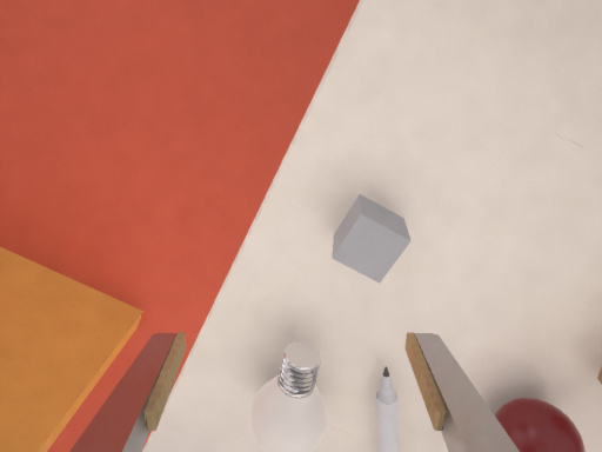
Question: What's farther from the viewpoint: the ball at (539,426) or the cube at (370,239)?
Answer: ball

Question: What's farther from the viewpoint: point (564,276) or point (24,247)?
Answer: point (24,247)

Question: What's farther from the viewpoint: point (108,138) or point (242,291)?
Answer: point (108,138)

